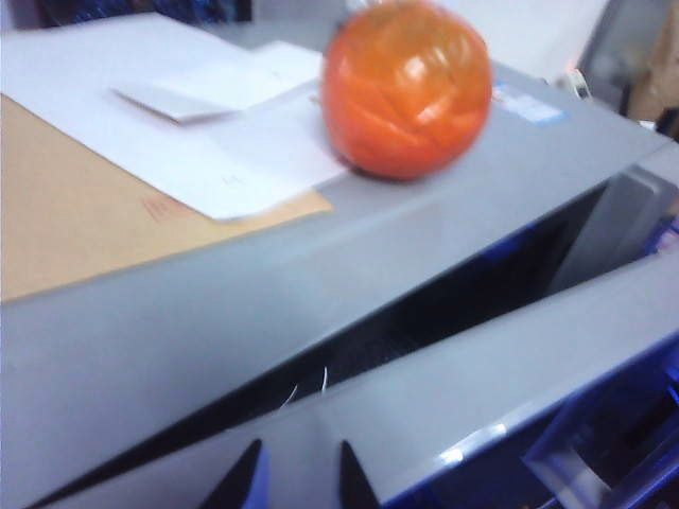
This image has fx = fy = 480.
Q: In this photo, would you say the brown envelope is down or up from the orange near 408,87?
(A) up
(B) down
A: (B) down
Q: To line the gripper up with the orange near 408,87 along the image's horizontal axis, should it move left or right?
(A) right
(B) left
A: (A) right
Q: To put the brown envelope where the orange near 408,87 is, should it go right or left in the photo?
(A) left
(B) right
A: (B) right
